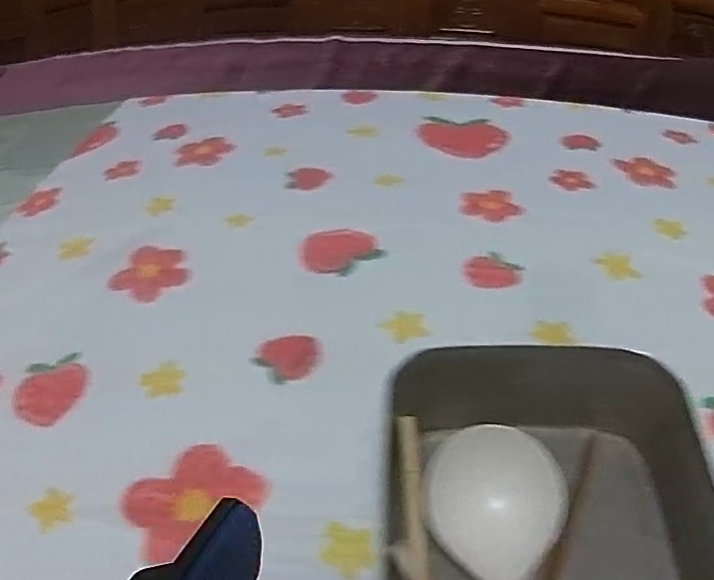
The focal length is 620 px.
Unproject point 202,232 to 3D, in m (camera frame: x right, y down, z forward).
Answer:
(-0.111, -0.041, 0.428)

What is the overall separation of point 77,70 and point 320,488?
1.199 meters

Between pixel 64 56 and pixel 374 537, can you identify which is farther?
pixel 64 56

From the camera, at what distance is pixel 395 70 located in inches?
38.47

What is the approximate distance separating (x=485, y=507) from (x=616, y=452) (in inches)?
3.12

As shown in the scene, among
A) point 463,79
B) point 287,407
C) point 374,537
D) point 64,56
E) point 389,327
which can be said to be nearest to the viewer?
point 374,537

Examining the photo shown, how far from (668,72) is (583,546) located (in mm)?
1039

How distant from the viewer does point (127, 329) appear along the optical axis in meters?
0.354

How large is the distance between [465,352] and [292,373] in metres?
0.107

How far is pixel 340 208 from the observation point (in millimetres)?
440

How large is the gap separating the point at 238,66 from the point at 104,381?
0.847 meters

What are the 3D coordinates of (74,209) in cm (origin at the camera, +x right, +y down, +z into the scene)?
(-23.9, -6.8, 47.2)

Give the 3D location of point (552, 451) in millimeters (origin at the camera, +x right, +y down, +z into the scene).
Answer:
(88, 74, 262)

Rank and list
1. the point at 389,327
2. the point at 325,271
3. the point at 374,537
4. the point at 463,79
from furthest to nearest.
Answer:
the point at 463,79 → the point at 325,271 → the point at 389,327 → the point at 374,537

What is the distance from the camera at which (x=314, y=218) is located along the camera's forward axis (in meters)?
0.431

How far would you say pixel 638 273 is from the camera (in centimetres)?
36.8

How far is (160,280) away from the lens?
0.388m

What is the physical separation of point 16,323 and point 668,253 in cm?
44.6

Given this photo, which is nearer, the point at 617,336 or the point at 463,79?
the point at 617,336

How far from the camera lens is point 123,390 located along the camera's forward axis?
1.037ft

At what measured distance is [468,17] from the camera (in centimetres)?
112.7

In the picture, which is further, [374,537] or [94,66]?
[94,66]

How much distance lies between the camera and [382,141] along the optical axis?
0.521 meters
